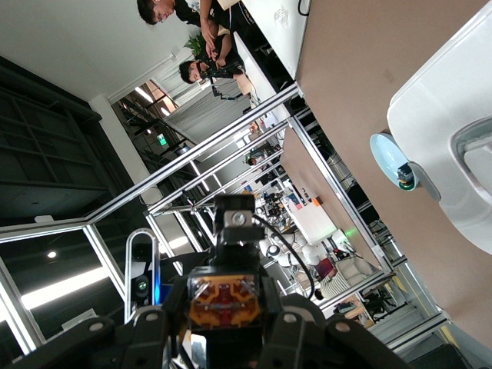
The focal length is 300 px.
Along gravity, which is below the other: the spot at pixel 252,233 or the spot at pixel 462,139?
the spot at pixel 462,139
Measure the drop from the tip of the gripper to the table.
approx. 394 mm
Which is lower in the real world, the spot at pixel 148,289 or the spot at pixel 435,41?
the spot at pixel 435,41
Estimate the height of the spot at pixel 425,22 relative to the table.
approx. 0 mm
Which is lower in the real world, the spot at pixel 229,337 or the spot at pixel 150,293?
the spot at pixel 229,337
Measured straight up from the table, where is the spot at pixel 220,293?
approx. 389 mm
